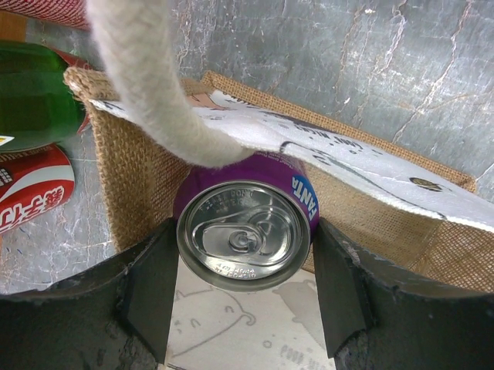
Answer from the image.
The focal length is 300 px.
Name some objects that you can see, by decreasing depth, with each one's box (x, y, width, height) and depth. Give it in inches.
1. red coca-cola can: [0, 144, 75, 90]; 8.8 in
2. green bottle: [0, 40, 89, 112]; 7.0 in
3. burlap tote bag: [66, 68, 428, 224]; 4.8 in

